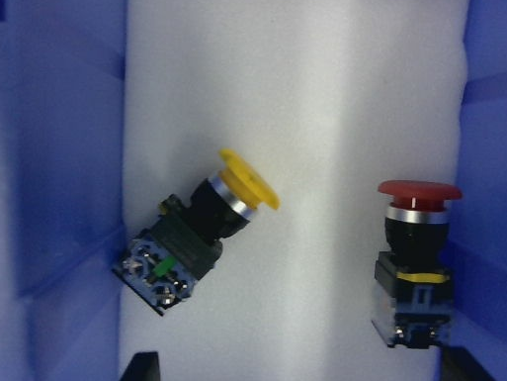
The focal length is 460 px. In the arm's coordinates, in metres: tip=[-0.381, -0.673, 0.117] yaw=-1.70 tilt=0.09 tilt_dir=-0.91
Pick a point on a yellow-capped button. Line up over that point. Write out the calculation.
Yellow-capped button: pixel (242, 178)
Where the gripper would land: (275, 292)
Offset right in the image ≈ -0.017 m
Offset up in the image ≈ 0.062 m
Image right, in the arm's axes = (cos(yaw), sin(yaw)) = (cos(-1.70), sin(-1.70)) = (-0.129, -0.992)
Image up, in the arm's axes = (-sin(yaw), cos(yaw)) = (0.992, -0.129)
Move = offset right × image right + offset up × image up = -0.017 × (-0.129, -0.992) + 0.062 × (0.992, -0.129) = (0.064, 0.009) m
Goal = tip + move = (-0.381, -0.673) + (0.064, 0.009) = (-0.317, -0.664) m
Distance to move = √(0.064² + 0.009²) = 0.065 m
Lined up before moving (within 0.02 m)? 0.065 ≥ 0.02, so no
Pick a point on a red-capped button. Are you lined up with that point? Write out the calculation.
Red-capped button: pixel (411, 195)
Where the gripper would land: (275, 292)
Offset right in the image ≈ 0.062 m
Offset up in the image ≈ 0.052 m
Image right, in the arm's axes = (cos(yaw), sin(yaw)) = (cos(-1.70), sin(-1.70)) = (-0.129, -0.992)
Image up, in the arm's axes = (-sin(yaw), cos(yaw)) = (0.992, -0.129)
Move = offset right × image right + offset up × image up = 0.062 × (-0.129, -0.992) + 0.052 × (0.992, -0.129) = (0.044, -0.068) m
Goal = tip + move = (-0.381, -0.673) + (0.044, -0.068) = (-0.337, -0.741) m
Distance to move = √(0.044² + (-0.068)²) = 0.081 m
Lined up (within 0.02 m)? 0.081 ≥ 0.02, so no
